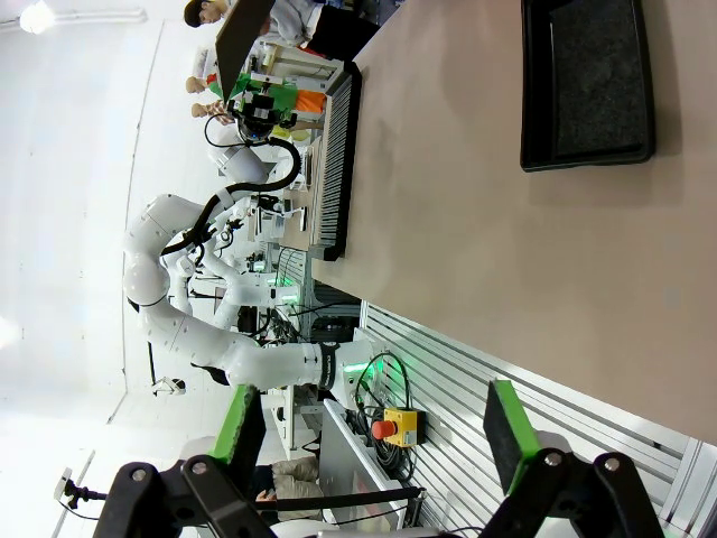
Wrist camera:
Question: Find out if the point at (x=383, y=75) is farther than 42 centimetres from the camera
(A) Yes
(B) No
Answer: A

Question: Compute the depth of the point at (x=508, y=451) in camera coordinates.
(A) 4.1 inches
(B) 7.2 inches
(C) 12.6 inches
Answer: A

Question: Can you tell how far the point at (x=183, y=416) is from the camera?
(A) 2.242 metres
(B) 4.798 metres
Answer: B

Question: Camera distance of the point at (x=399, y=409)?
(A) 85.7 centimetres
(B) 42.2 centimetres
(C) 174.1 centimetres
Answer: A

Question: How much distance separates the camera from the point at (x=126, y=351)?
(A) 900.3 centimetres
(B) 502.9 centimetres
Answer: B

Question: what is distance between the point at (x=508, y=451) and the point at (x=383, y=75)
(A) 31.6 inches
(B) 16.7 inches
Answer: A

